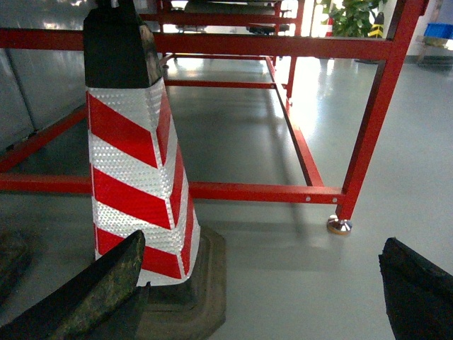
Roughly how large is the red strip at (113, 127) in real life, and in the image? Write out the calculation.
Physical size ≈ 12.2 cm
Edge pixels: (89, 112), (154, 153)
Size in the image = √((154 - 89)² + (153 - 112)²) = 77 px
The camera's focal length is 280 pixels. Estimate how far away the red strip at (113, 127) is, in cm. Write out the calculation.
Depth = focal length · physical size / size in the image = 280 · 12.2 / 77 = 44.4 cm
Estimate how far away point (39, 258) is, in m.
0.790
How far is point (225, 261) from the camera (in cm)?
76.9
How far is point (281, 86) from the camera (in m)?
1.992
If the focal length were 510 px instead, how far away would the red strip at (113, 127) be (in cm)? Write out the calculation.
Depth = focal length · physical size / size in the image = 510 · 12.2 / 77 = 80.8 cm
